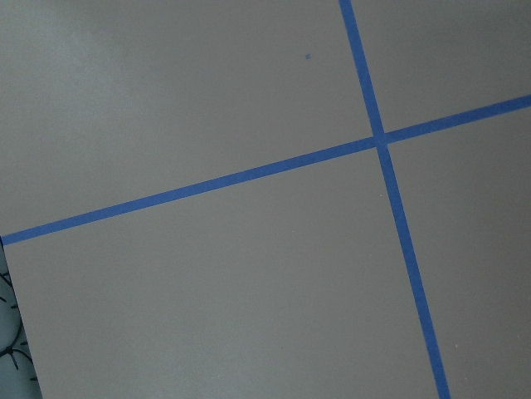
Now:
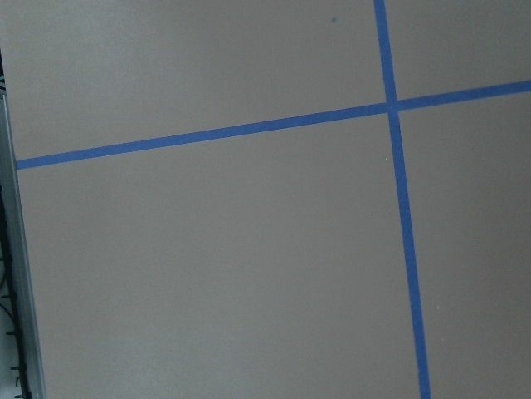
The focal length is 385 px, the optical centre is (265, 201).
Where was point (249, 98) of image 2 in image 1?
[230, 147]
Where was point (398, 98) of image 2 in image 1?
[385, 131]
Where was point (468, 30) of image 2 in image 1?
[450, 51]
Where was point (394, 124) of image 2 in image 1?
[384, 158]
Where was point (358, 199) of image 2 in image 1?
[356, 239]
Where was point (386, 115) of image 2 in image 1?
[374, 149]
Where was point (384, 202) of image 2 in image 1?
[384, 240]
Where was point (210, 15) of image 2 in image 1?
[180, 66]
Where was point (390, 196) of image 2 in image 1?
[389, 233]
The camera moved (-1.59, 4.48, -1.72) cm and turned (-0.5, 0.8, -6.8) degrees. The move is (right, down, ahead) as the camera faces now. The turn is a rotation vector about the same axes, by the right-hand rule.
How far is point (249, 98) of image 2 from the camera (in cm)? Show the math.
Same point in image 1: (230, 147)
Lens distortion: small
Corrected for the turn = (230, 147) rotated by (0.5, -0.8, 6.8) degrees = (231, 139)
Shift in y = 139 − 98 = 41 px
Pixels from centre = 139 − 201 = -62 px
Depth = (focal length × move down − pixels from centre × move ahead) / shift = (385 × 4.48 − (-62) × (-1.72)) / 41 = (1724.8 − 106.64) / 41 = 1618.16 / 41 = 39.5 cm
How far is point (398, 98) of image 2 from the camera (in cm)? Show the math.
Same point in image 1: (385, 131)
Lens distortion: small
Corrected for the turn = (385, 131) rotated by (0.5, -0.8, 6.8) degrees = (387, 142)
Shift in y = 142 − 98 = 44 px
Pixels from centre = 142 − 201 = -59 px
Depth = (focal length × move down − pixels from centre × move ahead) / shift = (385 × 4.48 − (-59) × (-1.72)) / 44 = (1724.8 − 101.48) / 44 = 1623.32 / 44 = 36.9 cm
